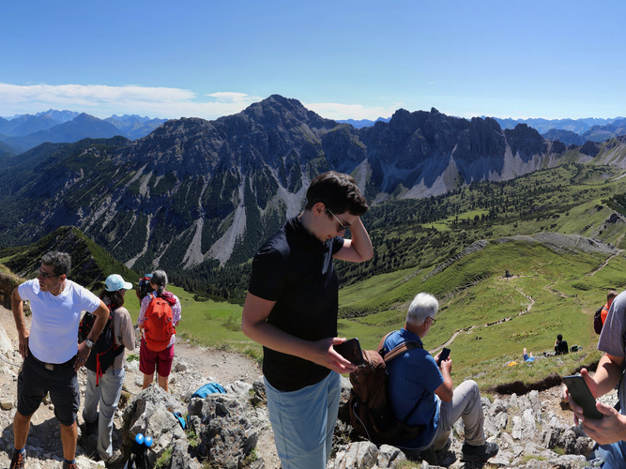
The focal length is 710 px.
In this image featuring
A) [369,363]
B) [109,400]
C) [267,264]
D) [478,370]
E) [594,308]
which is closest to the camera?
[267,264]

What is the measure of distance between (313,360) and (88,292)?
15.8ft

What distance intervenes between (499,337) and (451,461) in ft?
233

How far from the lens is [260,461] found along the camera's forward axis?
8.95 metres

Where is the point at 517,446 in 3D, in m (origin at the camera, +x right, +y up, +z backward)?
(2.78, -2.97, -10.29)

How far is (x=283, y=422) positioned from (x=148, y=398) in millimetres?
5833

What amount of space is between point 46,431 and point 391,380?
6.34 meters

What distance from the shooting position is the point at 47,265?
814 centimetres

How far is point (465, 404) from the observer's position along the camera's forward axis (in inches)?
326

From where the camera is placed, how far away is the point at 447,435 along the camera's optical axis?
8.34m

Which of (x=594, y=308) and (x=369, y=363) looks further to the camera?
(x=594, y=308)

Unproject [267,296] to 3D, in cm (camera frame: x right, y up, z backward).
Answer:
(-34, -42, -480)

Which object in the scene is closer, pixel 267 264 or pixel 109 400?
pixel 267 264

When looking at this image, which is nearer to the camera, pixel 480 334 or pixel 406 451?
pixel 406 451

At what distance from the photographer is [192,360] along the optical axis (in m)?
37.2

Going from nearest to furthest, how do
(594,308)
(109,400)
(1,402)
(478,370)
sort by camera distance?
(109,400) → (1,402) → (478,370) → (594,308)

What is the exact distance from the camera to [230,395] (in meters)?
10.2

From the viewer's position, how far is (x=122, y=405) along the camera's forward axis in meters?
11.3

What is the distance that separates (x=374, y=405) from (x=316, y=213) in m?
2.51

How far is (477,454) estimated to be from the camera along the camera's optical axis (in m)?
8.53

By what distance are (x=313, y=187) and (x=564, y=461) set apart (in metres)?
5.24

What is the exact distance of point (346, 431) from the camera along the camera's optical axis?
9.25m

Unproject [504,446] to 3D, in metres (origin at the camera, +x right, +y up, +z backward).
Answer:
(2.51, -2.86, -9.92)
